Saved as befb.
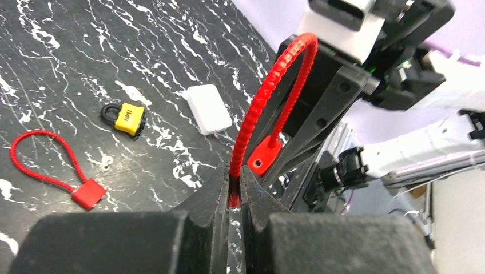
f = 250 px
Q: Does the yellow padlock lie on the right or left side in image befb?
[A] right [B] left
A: B
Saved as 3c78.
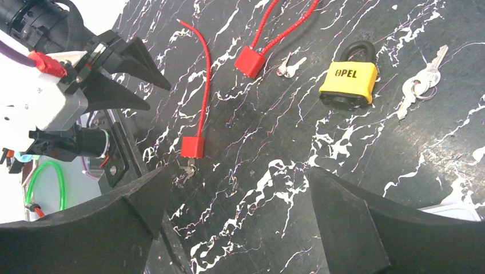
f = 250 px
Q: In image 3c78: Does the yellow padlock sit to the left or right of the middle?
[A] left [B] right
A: B
